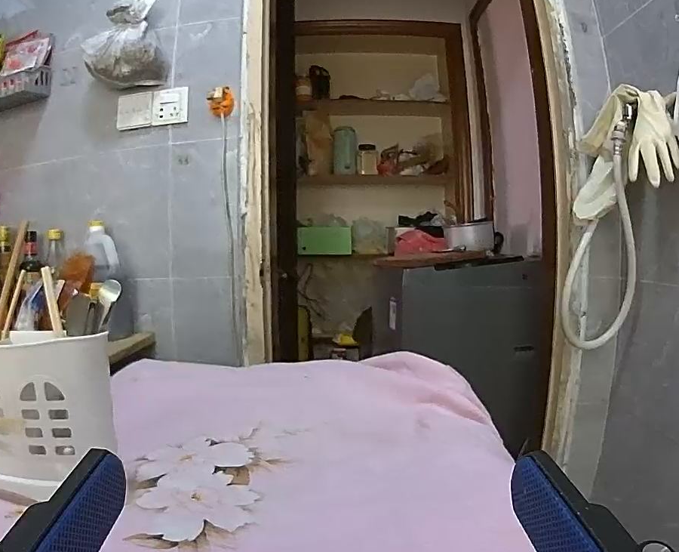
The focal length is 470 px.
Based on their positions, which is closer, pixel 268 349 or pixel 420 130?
pixel 268 349

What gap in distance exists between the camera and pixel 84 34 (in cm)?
92.1

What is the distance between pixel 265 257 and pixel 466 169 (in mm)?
1459

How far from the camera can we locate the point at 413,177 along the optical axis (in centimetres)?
223.7

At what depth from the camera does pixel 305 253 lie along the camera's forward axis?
2139 millimetres

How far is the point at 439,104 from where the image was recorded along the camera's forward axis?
2203 millimetres

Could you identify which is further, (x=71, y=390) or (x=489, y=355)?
(x=489, y=355)

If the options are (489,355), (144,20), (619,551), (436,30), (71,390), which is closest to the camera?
(619,551)

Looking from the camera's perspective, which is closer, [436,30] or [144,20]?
[144,20]

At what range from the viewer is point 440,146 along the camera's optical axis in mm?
2271

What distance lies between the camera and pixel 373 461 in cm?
37.2

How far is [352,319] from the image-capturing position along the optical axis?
228.7 cm

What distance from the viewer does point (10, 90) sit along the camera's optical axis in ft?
2.69

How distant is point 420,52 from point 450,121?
17.38 inches

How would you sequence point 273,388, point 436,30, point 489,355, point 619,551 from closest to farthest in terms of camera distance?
point 619,551 → point 273,388 → point 489,355 → point 436,30

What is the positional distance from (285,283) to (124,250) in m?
0.89

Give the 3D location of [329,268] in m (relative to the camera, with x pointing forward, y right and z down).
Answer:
(2.304, -0.050, -0.038)

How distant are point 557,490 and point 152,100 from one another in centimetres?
105.6

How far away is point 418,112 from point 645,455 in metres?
1.93

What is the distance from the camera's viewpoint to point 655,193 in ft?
2.56

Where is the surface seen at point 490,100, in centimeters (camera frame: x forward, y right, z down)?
(193.4, 68.7, -80.8)

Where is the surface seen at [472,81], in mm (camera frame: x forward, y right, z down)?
(2070, 655, -959)

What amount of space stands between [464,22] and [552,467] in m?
2.49
